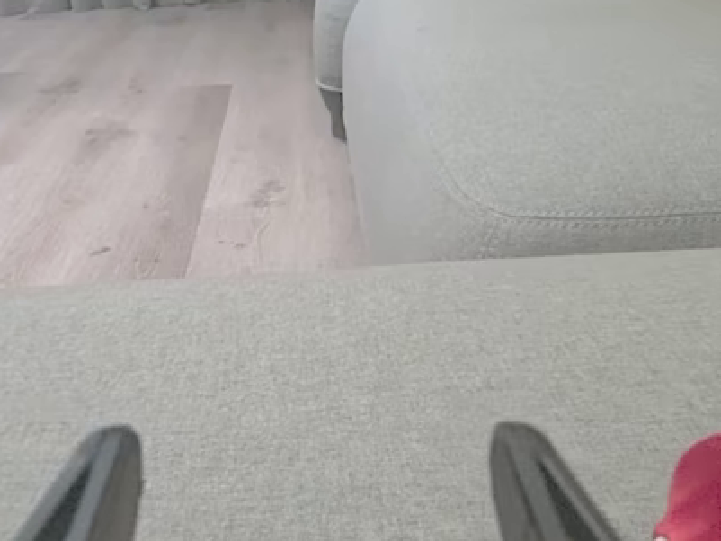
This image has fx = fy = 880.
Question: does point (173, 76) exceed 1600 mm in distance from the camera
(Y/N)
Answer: Y

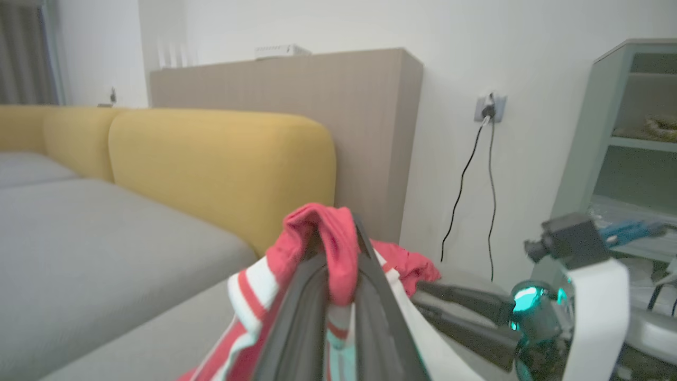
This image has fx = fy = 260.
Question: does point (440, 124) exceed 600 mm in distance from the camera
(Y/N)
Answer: Y

